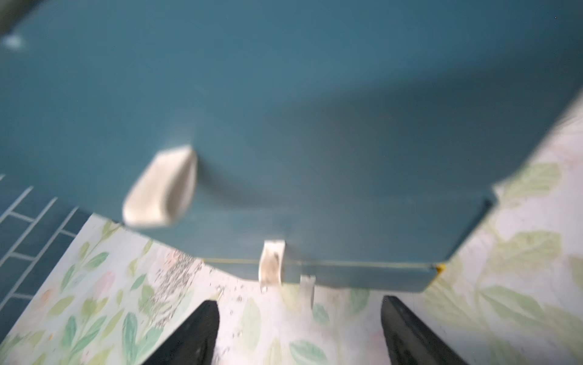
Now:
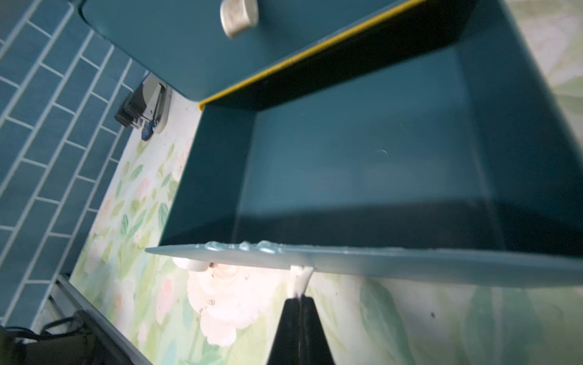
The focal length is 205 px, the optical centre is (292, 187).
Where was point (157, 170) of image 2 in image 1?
[127, 266]
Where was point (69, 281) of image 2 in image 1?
out of view
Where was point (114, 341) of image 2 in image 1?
out of view
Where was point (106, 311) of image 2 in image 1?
out of view
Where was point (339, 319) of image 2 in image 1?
out of view
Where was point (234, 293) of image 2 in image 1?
out of view
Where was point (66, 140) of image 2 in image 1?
[10, 212]
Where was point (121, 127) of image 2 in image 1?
hidden
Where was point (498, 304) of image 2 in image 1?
out of view
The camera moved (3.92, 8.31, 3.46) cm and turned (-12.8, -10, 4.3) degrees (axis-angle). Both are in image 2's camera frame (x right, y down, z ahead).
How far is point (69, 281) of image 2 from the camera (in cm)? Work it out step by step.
Match in image 1: out of view, so can't triangulate
Depth ≈ 42.6 cm
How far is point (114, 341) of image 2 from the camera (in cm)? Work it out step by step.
Match in image 1: out of view, so can't triangulate
Depth ≈ 26.5 cm
